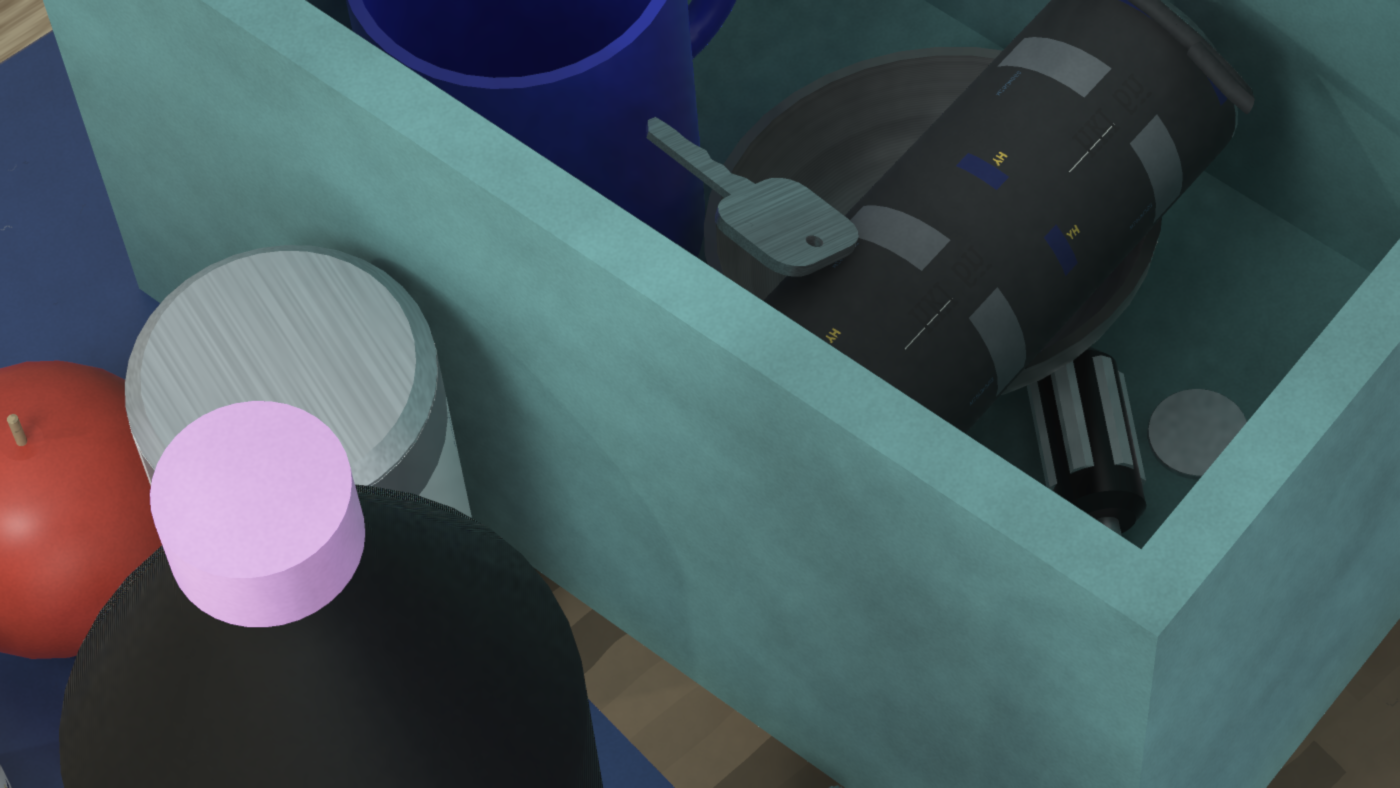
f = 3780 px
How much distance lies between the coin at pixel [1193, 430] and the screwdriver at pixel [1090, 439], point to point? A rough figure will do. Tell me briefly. Roughly 35 mm in a straight line.
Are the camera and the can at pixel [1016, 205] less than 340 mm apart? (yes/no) No
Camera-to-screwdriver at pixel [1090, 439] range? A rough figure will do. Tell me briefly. It's roughly 885 mm from the lens.
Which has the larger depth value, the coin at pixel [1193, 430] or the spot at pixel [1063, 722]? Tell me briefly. Looks like the coin at pixel [1193, 430].
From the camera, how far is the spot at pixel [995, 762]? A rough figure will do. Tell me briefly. The depth is 796 mm.
